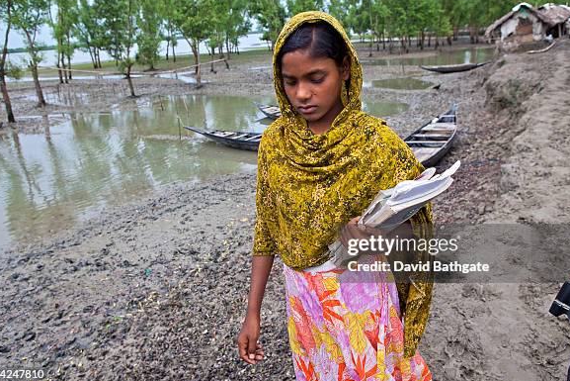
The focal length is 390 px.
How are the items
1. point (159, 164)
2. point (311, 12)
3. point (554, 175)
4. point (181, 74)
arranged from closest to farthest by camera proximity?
point (311, 12)
point (554, 175)
point (159, 164)
point (181, 74)

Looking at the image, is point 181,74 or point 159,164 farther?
point 181,74

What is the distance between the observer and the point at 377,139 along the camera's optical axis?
1.25 m

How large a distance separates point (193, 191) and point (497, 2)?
3821 centimetres

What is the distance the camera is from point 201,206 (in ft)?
23.6

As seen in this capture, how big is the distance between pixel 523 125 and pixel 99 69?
3959 cm

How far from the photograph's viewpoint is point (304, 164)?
132 centimetres

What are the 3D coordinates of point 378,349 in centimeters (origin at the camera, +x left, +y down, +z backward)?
(-33, 55, -138)

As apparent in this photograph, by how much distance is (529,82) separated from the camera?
10.6 m

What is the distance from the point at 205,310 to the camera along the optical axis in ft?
13.1

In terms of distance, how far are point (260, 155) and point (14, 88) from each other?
35.5 meters

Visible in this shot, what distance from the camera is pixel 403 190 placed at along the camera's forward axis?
1.08 meters

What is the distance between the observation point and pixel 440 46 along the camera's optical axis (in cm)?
4269

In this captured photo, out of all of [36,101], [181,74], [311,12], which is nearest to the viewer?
[311,12]

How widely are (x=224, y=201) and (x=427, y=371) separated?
20.0 feet

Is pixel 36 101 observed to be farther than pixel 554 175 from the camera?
Yes

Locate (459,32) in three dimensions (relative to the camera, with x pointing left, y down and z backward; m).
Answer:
(-22.72, -20.55, -51.19)

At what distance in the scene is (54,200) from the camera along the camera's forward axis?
8.75 meters

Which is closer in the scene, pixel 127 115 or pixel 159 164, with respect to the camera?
pixel 159 164

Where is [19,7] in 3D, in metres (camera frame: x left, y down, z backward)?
(12.40, -8.53, -18.18)

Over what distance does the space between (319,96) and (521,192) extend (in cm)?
427

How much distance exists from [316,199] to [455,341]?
6.66 ft

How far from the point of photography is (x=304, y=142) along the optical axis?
4.37 feet
